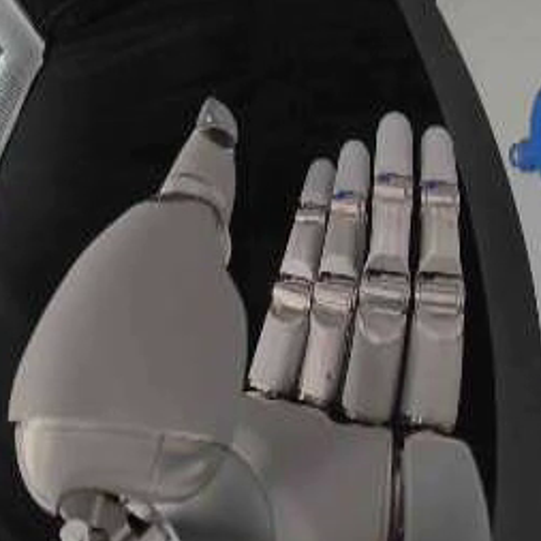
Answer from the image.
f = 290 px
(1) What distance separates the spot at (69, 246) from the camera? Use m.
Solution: Looks like 0.791 m.
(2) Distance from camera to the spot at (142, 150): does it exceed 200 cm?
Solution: no
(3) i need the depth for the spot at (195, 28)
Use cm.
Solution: Close to 91.5 cm.
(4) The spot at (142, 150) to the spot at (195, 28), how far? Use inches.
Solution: My estimate is 18.1 in.
